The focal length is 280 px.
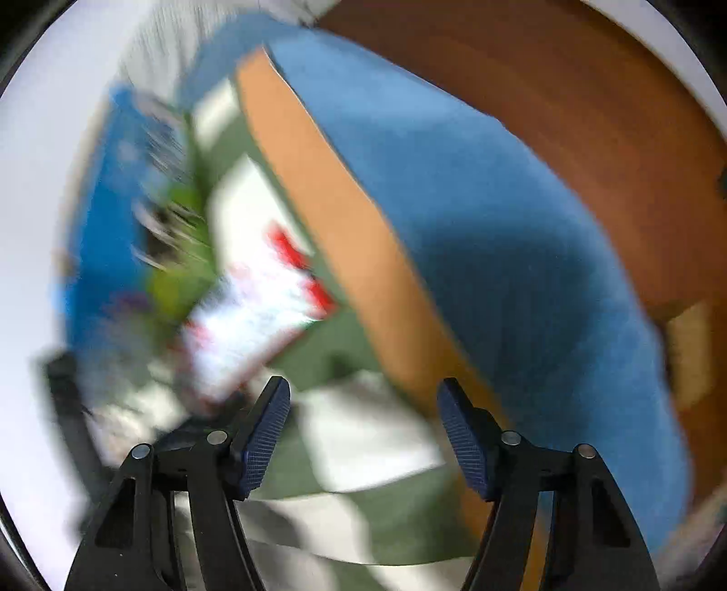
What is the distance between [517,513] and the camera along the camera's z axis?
4.4cm

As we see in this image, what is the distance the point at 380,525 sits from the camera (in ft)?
0.51

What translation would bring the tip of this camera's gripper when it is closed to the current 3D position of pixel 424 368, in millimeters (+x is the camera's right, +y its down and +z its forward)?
(28, -9, 2)

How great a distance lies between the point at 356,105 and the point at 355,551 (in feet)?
1.07

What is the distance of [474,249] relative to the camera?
0.386 ft

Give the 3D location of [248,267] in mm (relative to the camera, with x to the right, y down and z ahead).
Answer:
(-75, -29, 170)

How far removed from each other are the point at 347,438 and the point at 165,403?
239 millimetres

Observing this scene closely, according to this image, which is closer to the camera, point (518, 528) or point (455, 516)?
point (518, 528)

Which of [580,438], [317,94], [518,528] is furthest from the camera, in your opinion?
[317,94]

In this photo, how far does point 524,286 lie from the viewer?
11.1 centimetres

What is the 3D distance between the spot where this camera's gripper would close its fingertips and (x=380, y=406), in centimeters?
2.4

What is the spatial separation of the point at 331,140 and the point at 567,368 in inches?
6.75

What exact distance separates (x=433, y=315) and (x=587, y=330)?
7.9cm

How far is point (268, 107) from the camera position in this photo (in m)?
0.15

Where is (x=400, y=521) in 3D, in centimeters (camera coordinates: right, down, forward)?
(2.4, 14.1, 14.8)

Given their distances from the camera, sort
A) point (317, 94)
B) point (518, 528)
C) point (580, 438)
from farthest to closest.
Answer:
point (317, 94), point (580, 438), point (518, 528)

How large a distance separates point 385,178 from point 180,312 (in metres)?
0.18

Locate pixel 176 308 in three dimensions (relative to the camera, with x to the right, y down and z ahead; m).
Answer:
(-0.148, -0.002, 0.186)

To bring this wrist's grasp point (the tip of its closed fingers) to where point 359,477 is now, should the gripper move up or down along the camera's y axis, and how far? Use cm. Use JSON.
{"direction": "down", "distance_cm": 7.1}

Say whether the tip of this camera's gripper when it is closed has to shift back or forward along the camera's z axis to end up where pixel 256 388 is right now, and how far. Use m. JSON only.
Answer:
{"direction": "forward", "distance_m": 0.059}

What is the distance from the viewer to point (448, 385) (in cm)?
10.3

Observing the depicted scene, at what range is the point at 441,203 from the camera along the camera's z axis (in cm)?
12.2

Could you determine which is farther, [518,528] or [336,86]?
[336,86]

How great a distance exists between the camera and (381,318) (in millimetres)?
138

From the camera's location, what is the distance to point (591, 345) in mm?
100

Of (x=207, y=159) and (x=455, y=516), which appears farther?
(x=207, y=159)

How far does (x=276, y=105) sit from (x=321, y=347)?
167 mm
